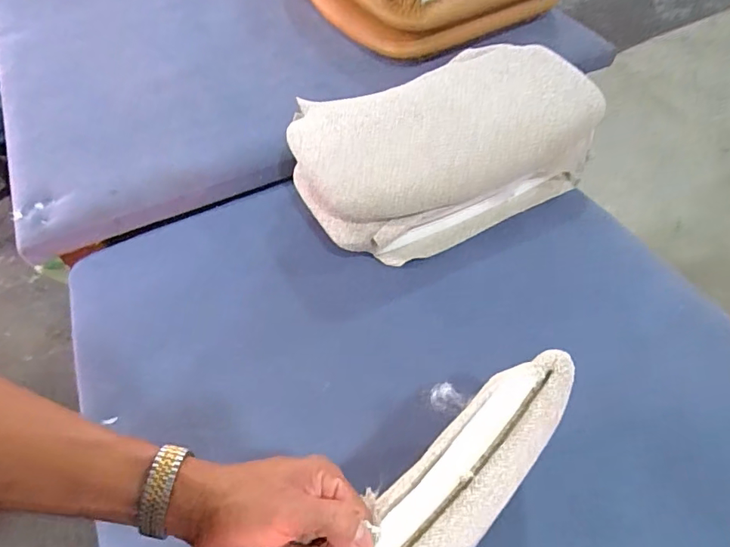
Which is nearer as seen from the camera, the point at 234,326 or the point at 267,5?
the point at 234,326

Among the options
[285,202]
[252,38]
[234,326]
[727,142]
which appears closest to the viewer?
[234,326]

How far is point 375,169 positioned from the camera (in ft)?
2.049

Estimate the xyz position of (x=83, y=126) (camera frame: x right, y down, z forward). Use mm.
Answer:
(-497, -259, 886)

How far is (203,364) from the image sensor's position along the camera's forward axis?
2.101 ft

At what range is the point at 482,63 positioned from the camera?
0.755 metres

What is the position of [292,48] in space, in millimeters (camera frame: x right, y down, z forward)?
(-147, -452, 1008)

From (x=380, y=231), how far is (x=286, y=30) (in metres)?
0.650

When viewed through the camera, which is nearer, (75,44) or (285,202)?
(285,202)

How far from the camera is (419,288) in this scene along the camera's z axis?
659mm

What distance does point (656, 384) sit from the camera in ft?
1.887

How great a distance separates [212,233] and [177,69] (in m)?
0.425

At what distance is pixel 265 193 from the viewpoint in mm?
784

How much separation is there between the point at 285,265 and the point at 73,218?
321mm

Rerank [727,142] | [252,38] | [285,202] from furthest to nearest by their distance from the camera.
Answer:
1. [727,142]
2. [252,38]
3. [285,202]

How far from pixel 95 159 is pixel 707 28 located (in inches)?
97.30

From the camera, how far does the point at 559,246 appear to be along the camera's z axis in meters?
0.684

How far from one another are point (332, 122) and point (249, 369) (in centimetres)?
34.2

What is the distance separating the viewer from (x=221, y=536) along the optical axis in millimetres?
299

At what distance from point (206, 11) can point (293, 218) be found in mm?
689

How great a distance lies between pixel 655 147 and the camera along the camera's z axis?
189.8 cm

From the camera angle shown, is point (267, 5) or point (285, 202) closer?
point (285, 202)

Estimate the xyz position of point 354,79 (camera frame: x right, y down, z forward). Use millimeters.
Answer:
(-18, -343, 888)
